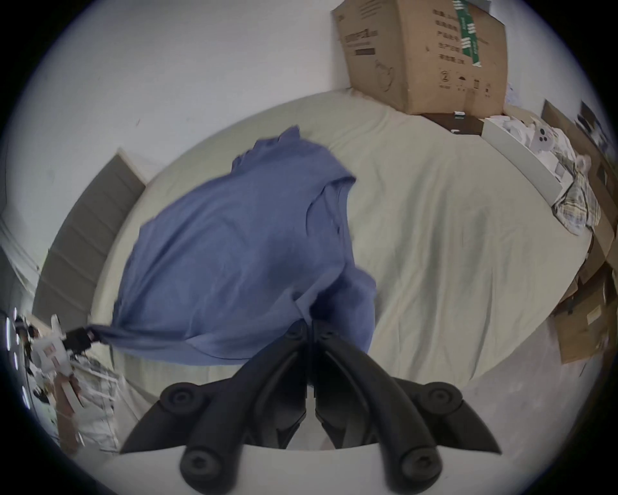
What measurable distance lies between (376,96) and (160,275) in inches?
34.84

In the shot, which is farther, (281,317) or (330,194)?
(330,194)

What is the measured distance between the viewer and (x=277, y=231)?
0.234m

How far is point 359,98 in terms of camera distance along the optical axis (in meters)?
0.570

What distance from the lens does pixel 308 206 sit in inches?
9.68

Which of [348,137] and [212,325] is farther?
[348,137]

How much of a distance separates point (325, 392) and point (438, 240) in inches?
8.52

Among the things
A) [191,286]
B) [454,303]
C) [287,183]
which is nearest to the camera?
[454,303]

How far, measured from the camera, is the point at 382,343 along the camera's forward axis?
16.0cm

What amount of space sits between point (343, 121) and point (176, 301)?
1.880 ft

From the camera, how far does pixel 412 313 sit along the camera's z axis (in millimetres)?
165

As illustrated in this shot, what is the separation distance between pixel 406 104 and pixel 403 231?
48.8 centimetres

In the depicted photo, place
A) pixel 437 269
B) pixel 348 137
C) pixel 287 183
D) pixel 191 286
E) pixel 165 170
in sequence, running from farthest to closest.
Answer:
pixel 165 170 → pixel 348 137 → pixel 287 183 → pixel 191 286 → pixel 437 269

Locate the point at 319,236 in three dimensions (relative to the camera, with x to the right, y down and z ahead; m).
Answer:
(0.013, -0.014, 0.217)

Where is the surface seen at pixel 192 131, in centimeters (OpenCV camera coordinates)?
(-69.5, -69.6, 79.8)

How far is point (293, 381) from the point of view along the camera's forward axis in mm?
69

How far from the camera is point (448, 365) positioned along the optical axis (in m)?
0.126

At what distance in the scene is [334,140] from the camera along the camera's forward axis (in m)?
0.384

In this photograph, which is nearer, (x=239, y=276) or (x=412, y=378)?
(x=412, y=378)

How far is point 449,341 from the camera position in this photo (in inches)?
5.43

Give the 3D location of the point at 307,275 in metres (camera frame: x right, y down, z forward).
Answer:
(-0.002, 0.029, 0.190)

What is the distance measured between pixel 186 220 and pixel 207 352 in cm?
23.8

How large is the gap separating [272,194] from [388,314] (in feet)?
0.748
